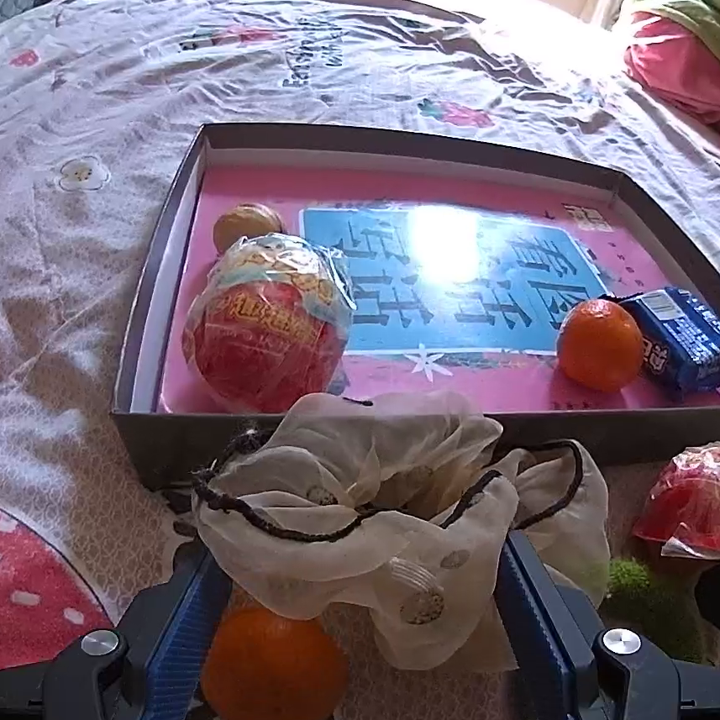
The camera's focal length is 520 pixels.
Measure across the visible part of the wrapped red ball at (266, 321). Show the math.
Actual span ≈ 5.0 cm
Edges: (204, 288), (340, 362)
Span in pixels = √((340 - 204)² + (362 - 288)²) = 155 px
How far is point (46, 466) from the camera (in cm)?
15.1
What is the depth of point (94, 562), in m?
0.134
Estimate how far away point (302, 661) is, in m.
0.114
